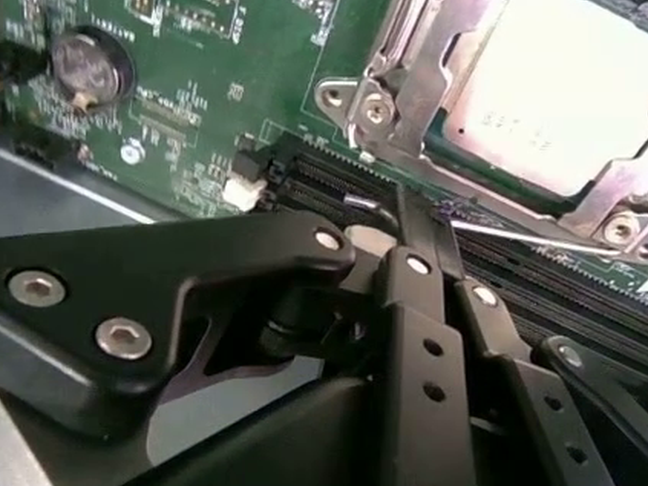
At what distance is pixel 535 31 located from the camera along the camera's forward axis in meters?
0.127

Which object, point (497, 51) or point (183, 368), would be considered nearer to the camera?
point (183, 368)

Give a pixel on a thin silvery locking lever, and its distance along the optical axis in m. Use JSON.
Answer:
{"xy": [546, 241], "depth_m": 0.164}

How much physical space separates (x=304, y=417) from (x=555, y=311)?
124 mm

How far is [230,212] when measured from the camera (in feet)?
0.643

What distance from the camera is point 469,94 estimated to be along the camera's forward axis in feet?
0.460

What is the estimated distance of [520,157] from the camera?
145mm

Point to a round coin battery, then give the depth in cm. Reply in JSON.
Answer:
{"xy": [89, 66], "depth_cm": 17.1}

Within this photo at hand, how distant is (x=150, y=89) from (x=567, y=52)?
11.3 cm

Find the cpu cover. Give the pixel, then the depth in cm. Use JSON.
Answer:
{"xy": [392, 57], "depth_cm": 14.2}

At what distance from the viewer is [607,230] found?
0.493 ft

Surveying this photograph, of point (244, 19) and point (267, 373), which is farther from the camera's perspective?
point (244, 19)

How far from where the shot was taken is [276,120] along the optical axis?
17.0 cm

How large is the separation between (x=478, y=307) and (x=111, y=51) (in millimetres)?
120

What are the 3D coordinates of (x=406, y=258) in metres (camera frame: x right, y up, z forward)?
(0.016, -0.003, 0.119)

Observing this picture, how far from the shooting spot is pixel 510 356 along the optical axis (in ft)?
0.327

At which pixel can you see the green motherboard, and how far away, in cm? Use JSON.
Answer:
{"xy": [232, 5], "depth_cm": 15.4}

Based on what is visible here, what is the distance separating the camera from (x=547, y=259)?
0.169 metres

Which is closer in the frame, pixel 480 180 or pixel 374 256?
pixel 374 256

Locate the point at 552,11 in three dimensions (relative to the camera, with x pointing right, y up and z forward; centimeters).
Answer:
(4.8, 4.8, 12.4)
